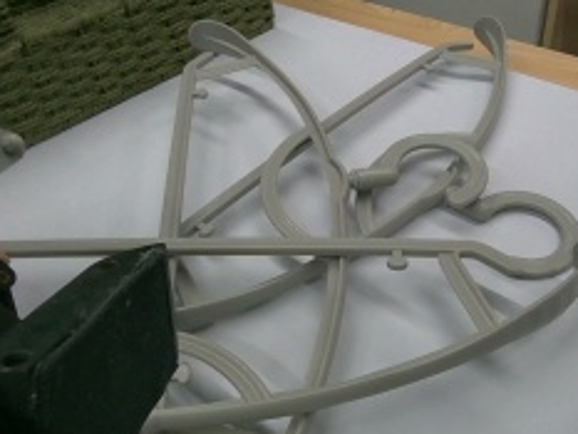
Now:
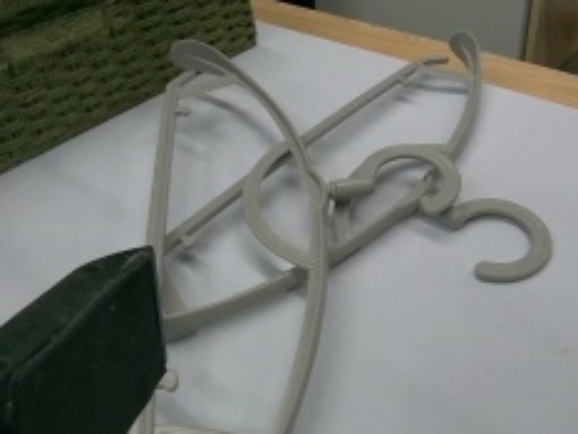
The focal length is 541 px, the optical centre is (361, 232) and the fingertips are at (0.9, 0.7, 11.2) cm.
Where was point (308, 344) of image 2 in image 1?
[327, 340]
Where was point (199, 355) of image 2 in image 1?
[215, 348]
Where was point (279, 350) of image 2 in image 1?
[296, 346]
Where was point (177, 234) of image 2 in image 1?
[193, 222]
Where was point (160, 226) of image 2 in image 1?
[175, 213]
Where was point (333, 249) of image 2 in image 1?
[355, 241]
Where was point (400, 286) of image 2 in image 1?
[424, 281]
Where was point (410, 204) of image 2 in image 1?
[434, 196]
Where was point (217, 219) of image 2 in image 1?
[234, 207]
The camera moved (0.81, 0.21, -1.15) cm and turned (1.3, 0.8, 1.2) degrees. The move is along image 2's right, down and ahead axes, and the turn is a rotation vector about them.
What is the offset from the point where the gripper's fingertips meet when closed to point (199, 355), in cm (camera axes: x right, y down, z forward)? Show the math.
Match in image 1: (215, 348)
Lens distortion: small
Without the rotation = (215, 348) rotated by (-1.3, -0.8, -1.2) degrees = (209, 365)
Parallax in x = 209 − 199 = 10 px
Pixels from centre = 209 − 361 = -152 px
Depth = (focal length × move right − pixels from centre × move ahead) ÷ parallax = (541 × 0.81 − (-152) × (-1.15)) ÷ 10 = (438.21 − 174.8) ÷ 10 = 263.41 ÷ 10 = 26.3 cm
Right of the camera = (x − centre x) × depth ÷ focal length = (199 − 361) × 26.3 ÷ 541 = -7.9 cm
Down from the camera = (y − centre y) × depth ÷ focal length = (355 − 232) × 26.3 ÷ 541 = 6.0 cm
From the fingertips = (right, down, depth) − fingertips = (-7.9, 6.0, 26.3) − (0.9, 0.7, 11.2) = (-8.8, 5.3, 15.1) cm
Between the fingers? no
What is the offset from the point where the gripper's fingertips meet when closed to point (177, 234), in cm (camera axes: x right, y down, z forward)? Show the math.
Match in image 1: (193, 222)
Lens distortion: small
Without the rotation = (193, 222) rotated by (-1.3, -0.8, -1.2) degrees = (185, 238)
Parallax in x = 185 − 177 = 8 px, too small to triangulate
Depth ≈ 32.4 cm
Right of the camera = (x − centre x) × depth ÷ focal length = (177 − 361) × 32.4 ÷ 541 = -11.0 cm
Down from the camera = (y − centre y) × depth ÷ focal length = (234 − 232) × 32.4 ÷ 541 = 0.1 cm
From the fingertips = (right, down, depth) − fingertips = (-11.0, 0.1, 32.4) − (0.9, 0.7, 11.2) = (-11.9, -0.6, 21.2) cm
Between the fingers? no
